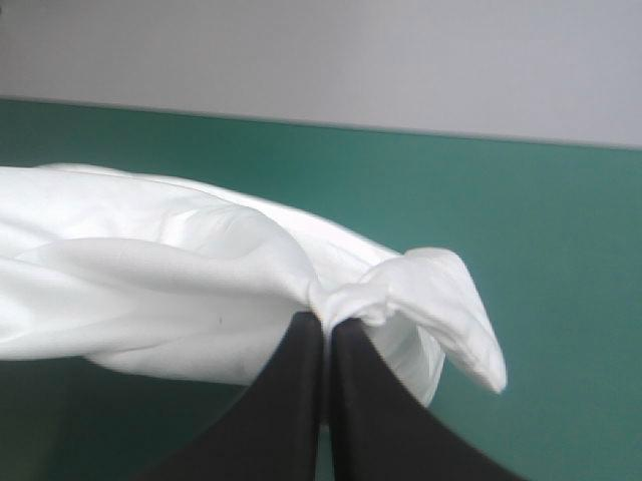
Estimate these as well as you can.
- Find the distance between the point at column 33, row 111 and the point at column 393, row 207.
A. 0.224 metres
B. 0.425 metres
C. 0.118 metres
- B. 0.425 metres
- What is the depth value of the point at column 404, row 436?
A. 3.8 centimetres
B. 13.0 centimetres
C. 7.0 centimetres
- C. 7.0 centimetres
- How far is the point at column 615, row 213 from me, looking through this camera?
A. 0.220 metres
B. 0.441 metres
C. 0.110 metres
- B. 0.441 metres
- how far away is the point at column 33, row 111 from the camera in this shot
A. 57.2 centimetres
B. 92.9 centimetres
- A. 57.2 centimetres
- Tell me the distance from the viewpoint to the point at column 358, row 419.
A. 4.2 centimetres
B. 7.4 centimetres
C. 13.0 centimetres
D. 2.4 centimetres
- B. 7.4 centimetres
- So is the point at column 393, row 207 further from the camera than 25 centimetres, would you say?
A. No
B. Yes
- B. Yes
